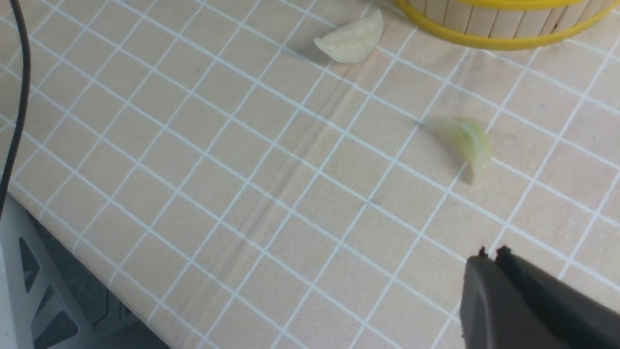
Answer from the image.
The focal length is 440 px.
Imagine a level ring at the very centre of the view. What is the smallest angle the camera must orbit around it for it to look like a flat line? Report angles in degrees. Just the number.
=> 70
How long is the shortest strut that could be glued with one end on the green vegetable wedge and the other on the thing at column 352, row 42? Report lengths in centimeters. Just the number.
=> 7.7
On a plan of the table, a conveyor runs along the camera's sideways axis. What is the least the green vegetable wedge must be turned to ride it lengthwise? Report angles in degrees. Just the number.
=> 56
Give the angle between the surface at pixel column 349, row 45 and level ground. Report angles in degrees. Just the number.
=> 32
